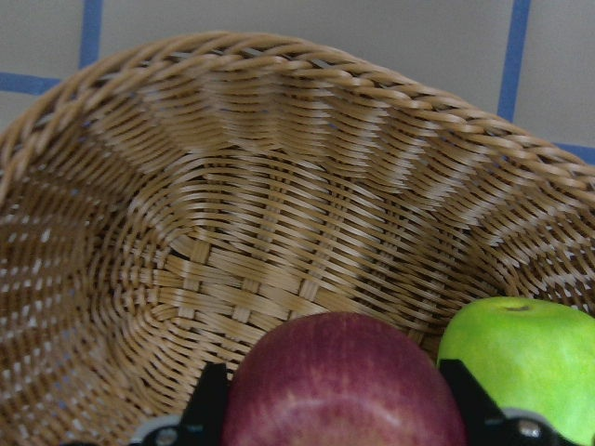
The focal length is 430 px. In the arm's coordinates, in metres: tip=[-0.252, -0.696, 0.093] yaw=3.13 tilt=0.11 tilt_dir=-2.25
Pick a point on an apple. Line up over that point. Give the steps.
Apple: at (329, 378)
Going straight down, the gripper lands at: (331, 379)
Error right in the picture ≈ -0.005 m
Error up in the picture ≈ 0.016 m
Picture right, in the arm's axes = (cos(yaw), sin(yaw)) = (cos(3.13), sin(3.13)) = (-1.000, 0.012)
Picture up, in the arm's axes = (-sin(yaw), cos(yaw)) = (-0.012, -1.000)
Move = error right × picture right + error up × picture up = -0.005 × (-1.000, 0.012) + 0.016 × (-0.012, -1.000) = (0.005, -0.016) m
Goal = tip + move = (-0.252, -0.696) + (0.005, -0.016) = (-0.247, -0.712) m
Length of the move = √(0.005² + (-0.016)²) = 0.017 m
Already lined up (within 0.02 m)? 0.017 < 0.02, so yes
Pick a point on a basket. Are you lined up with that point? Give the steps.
Basket: at (214, 188)
Going straight down, the gripper lands at: (331, 379)
Error right in the picture ≈ -0.050 m
Error up in the picture ≈ 0.077 m
Picture right, in the arm's axes = (cos(yaw), sin(yaw)) = (cos(3.13), sin(3.13)) = (-1.000, 0.012)
Picture up, in the arm's axes = (-sin(yaw), cos(yaw)) = (-0.012, -1.000)
Move = error right × picture right + error up × picture up = -0.050 × (-1.000, 0.012) + 0.077 × (-0.012, -1.000) = (0.049, -0.078) m
Goal = tip + move = (-0.252, -0.696) + (0.049, -0.078) = (-0.203, -0.774) m
Length of the move = √(0.049² + (-0.078)²) = 0.092 m
Lined up (within 0.02 m)? 0.092 ≥ 0.02, so no
